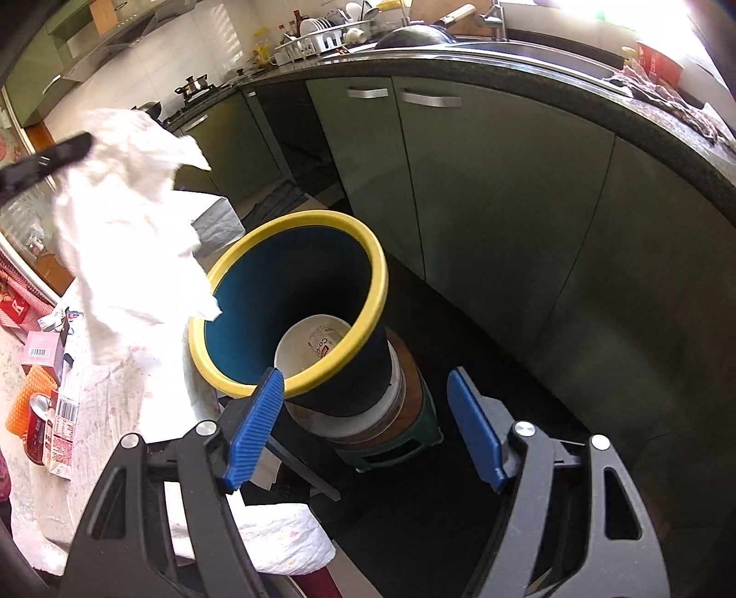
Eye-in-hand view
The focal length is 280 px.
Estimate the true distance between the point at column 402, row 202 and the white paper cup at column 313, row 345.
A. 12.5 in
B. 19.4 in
B.
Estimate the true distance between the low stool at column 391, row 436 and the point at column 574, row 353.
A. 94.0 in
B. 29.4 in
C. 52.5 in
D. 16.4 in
D.
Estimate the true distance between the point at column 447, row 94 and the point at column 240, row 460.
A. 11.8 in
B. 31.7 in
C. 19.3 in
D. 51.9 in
C.
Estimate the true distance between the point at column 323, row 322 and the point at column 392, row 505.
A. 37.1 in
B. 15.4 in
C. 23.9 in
C.
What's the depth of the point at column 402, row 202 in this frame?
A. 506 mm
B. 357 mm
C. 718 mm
C.
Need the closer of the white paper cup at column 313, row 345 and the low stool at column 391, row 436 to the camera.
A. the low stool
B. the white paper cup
B.
